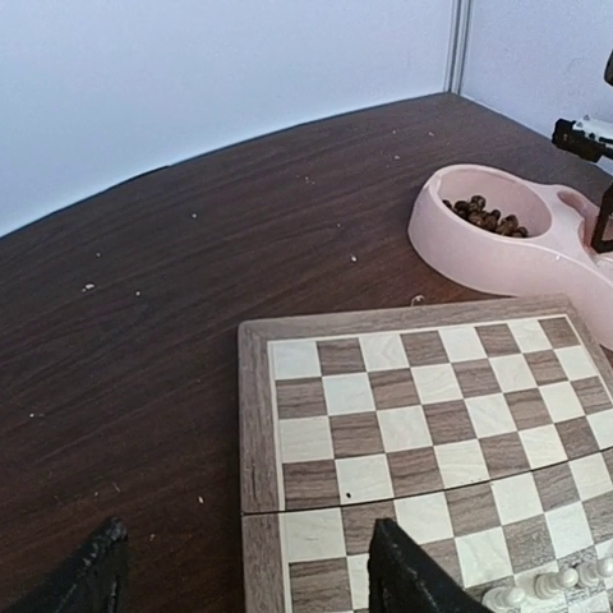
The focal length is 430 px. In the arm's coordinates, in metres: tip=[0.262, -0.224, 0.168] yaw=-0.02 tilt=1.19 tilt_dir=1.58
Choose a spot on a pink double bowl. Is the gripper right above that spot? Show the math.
Pink double bowl: at (556, 261)
Going straight down, the gripper lands at: (270, 601)
Gap right in the picture ≈ 0.261 m
Gap up in the picture ≈ 0.225 m
Picture right, in the arm's axes = (cos(yaw), sin(yaw)) = (cos(-0.02), sin(-0.02)) = (1.000, -0.020)
Picture up, in the arm's axes = (-sin(yaw), cos(yaw)) = (0.020, 1.000)
Move = gap right * picture right + gap up * picture up = 0.261 * (1.000, -0.020) + 0.225 * (0.020, 1.000) = (0.266, 0.220) m
Target = tip + move = (0.262, -0.224) + (0.266, 0.220) = (0.528, -0.004) m
Distance to move = sqrt(0.266^2 + 0.220^2) = 0.345 m
Lined up (within 0.02 m)? 0.345 >= 0.02, so no
